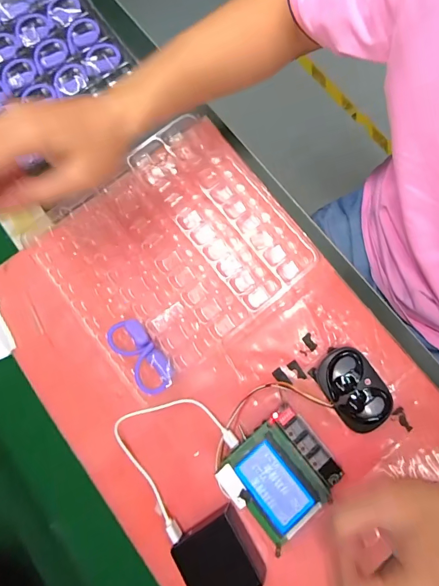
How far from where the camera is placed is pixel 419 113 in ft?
0.906

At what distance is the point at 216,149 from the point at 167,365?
26.5cm

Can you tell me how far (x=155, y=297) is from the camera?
1.453 feet

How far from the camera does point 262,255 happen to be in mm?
411

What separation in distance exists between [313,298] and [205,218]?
0.528ft

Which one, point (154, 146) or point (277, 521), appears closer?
point (277, 521)

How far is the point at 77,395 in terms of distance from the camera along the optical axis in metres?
0.470

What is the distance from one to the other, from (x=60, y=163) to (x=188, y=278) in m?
0.172

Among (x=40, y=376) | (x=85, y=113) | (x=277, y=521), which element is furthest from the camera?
(x=40, y=376)

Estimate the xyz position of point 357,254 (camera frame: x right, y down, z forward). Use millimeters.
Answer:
(222, -64, 549)

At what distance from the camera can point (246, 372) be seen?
0.434 metres

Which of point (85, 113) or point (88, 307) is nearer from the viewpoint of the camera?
point (85, 113)

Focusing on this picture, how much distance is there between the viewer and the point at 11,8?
1.633ft

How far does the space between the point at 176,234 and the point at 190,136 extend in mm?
132

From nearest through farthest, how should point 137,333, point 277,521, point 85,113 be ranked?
point 85,113
point 277,521
point 137,333

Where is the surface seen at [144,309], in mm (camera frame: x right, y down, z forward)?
(-77, 13, 439)

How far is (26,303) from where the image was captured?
49.3cm

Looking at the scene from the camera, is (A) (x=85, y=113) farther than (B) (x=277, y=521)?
No

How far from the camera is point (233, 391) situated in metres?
0.433

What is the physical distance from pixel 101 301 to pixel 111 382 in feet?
0.307

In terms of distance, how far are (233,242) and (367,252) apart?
0.773ft

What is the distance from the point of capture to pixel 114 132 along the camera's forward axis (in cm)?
34.7

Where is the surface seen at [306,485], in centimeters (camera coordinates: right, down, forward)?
(9.0, 18.3, 37.6)
